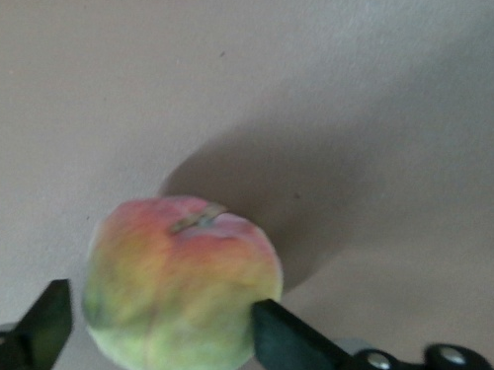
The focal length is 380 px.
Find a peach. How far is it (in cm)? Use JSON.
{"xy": [181, 266], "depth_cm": 12.7}
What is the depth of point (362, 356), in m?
0.11
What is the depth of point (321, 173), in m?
0.17
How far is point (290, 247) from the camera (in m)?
0.18
